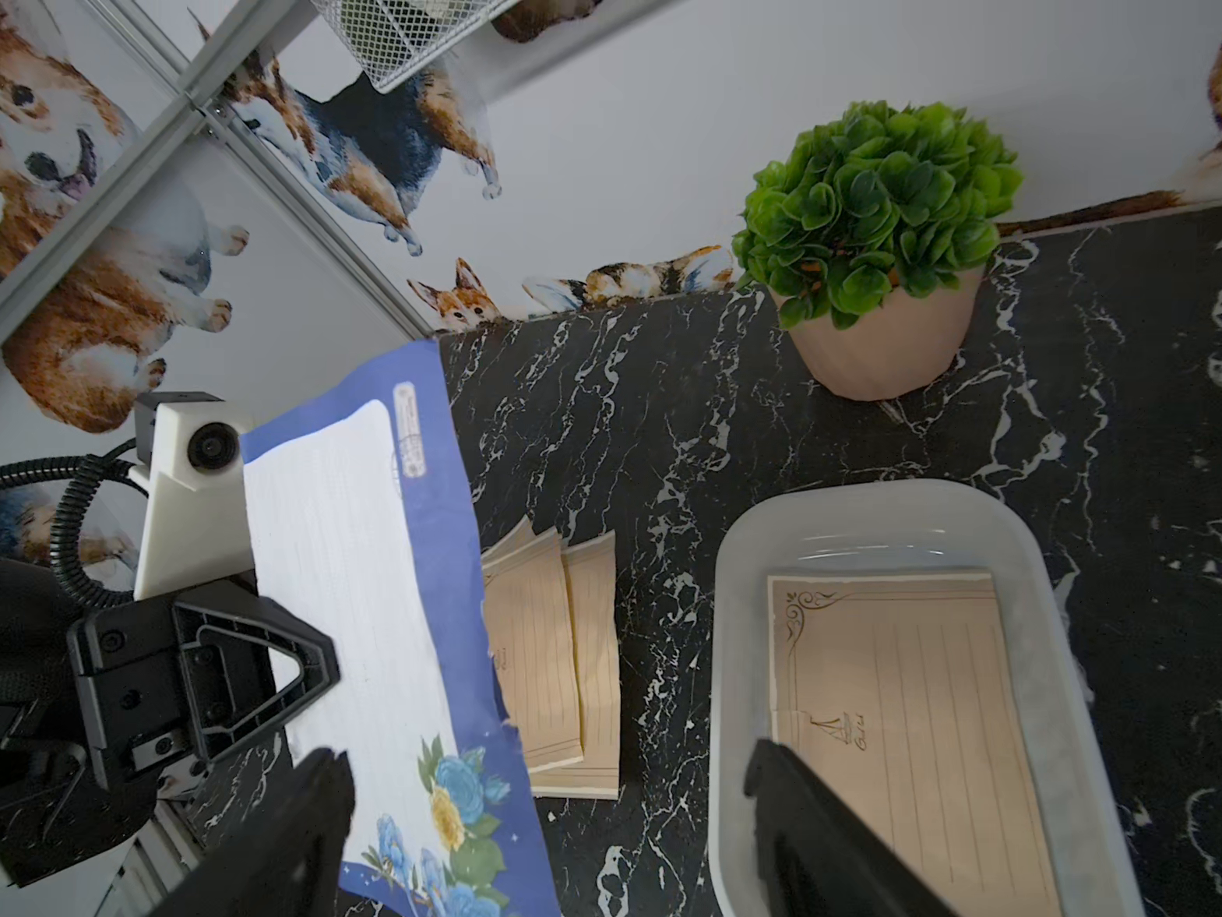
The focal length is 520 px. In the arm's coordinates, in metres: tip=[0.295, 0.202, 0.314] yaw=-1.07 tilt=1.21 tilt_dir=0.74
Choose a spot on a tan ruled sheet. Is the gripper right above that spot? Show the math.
Tan ruled sheet: at (892, 703)
Where the gripper would land: (843, 880)
Gap right in the picture ≈ 0.055 m
Gap up in the picture ≈ 0.077 m
Picture right, in the arm's axes = (cos(yaw), sin(yaw)) = (cos(-1.07), sin(-1.07)) = (0.480, -0.877)
Picture up, in the arm's axes = (-sin(yaw), cos(yaw)) = (0.877, 0.480)
Move = gap right × picture right + gap up × picture up = 0.055 × (0.480, -0.877) + 0.077 × (0.877, 0.480) = (0.094, -0.011) m
New position = tip + move = (0.295, 0.202) + (0.094, -0.011) = (0.389, 0.191) m
Length of the move = √(0.094² + (-0.011)²) = 0.095 m
Lined up (within 0.02 m)? 0.095 ≥ 0.02, so no
